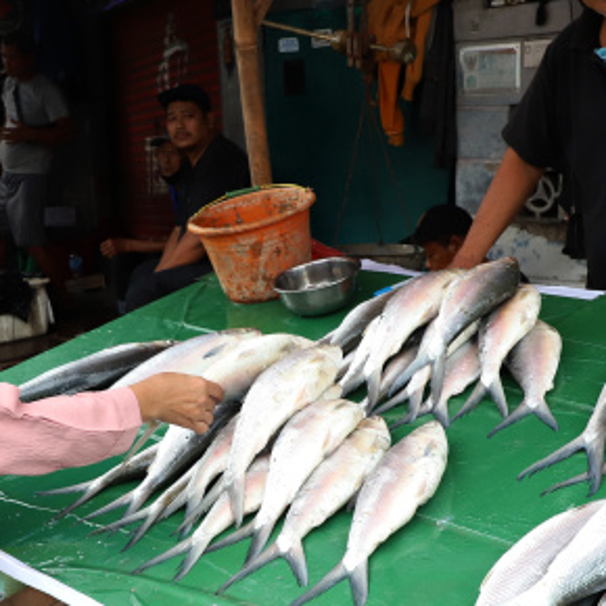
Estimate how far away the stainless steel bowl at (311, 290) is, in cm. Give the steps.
Opposite edges: (273, 285), (360, 270)
Physical size ~ 30.4 cm
Size in the image = sqrt((360 - 273)**2 + (285 - 270)**2) = 88 px
Focal length ~ 1090 px
Depth = focal length * physical size / size in the image = 1090 * 30.4 / 88 = 376.5 cm
